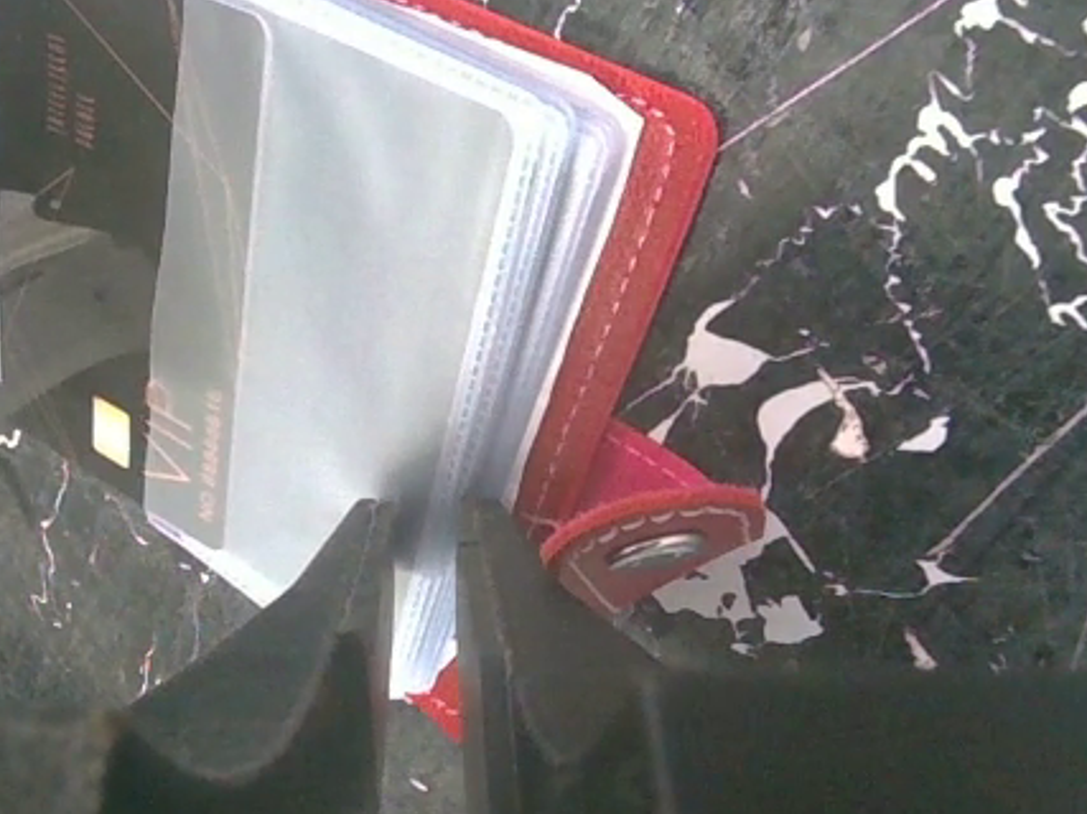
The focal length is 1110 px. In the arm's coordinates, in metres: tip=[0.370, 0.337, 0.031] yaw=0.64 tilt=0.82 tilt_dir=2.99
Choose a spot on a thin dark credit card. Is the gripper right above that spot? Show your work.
Thin dark credit card: at (126, 118)
Going straight down, the gripper lands at: (477, 488)
Offset right in the picture ≈ -0.048 m
Offset up in the picture ≈ 0.051 m
Picture right, in the arm's axes = (cos(yaw), sin(yaw)) = (cos(0.64), sin(0.64)) = (0.802, 0.597)
Picture up, in the arm's axes = (-sin(yaw), cos(yaw)) = (-0.597, 0.802)
Move = offset right · picture right + offset up · picture up = -0.048 · (0.802, 0.597) + 0.051 · (-0.597, 0.802) = (-0.069, 0.012) m
New position = tip + move = (0.370, 0.337) + (-0.069, 0.012) = (0.301, 0.349) m
Length of the move = √((-0.069)² + 0.012²) = 0.070 m
Lined up (within 0.02 m)? 0.070 ≥ 0.02, so no
